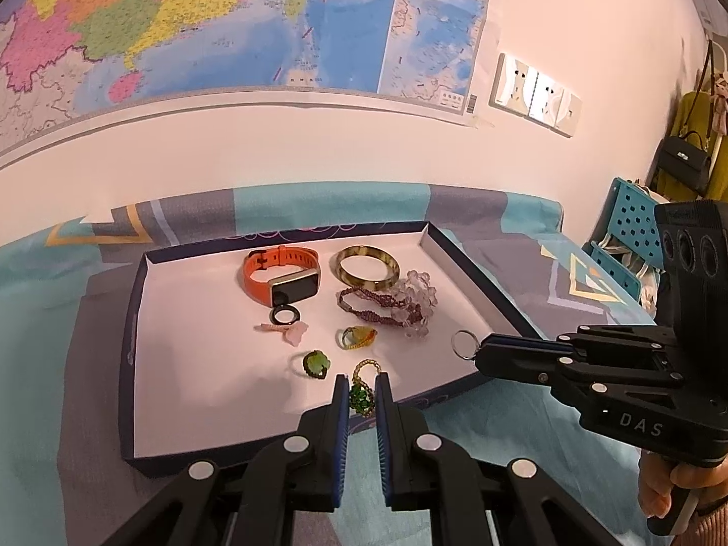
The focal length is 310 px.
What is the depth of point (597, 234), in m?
0.72
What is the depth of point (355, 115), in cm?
30.9
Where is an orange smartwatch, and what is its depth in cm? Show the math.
Position in the image: (294, 286)
Endpoints: (244, 282), (319, 268)
Apparent size = √((319 − 244)² + (282 − 268)²) = 76 px
Real size ≈ 6.2 cm
Depth = focal length × real size / apparent size = 310 × 6.2 / 76 = 25.3 cm
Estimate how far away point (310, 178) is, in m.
0.34
